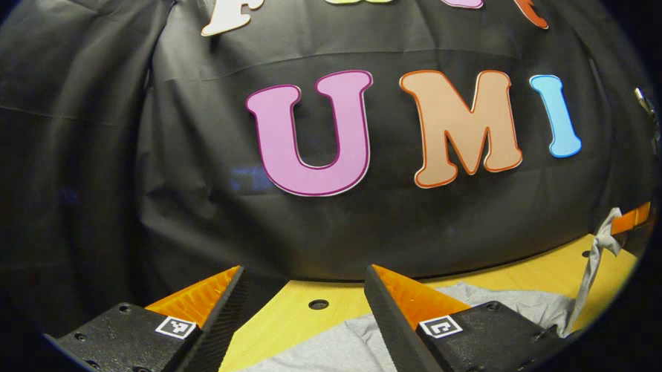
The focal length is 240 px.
In this picture, how far from the camera is point column 325, row 166?
=> Looks like 22.0 in.
In this picture, how far from the camera is point column 183, row 62?
=> Looks like 21.3 in.
In this picture, how far from the camera is point column 175, row 183?
=> Looks like 22.6 in.
